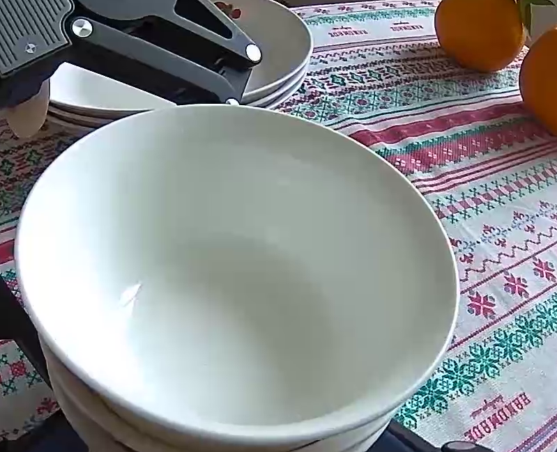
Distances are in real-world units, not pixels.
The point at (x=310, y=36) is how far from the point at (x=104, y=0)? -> 17.0 centimetres
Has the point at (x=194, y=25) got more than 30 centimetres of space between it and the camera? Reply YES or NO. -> NO
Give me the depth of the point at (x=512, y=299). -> 24.3 centimetres
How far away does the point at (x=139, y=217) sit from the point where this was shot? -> 14.1 centimetres
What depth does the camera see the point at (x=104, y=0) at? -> 15.9 centimetres
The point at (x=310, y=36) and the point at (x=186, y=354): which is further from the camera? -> The point at (x=310, y=36)
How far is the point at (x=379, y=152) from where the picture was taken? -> 30.8 centimetres
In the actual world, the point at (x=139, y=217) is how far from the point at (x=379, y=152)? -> 19.9 centimetres
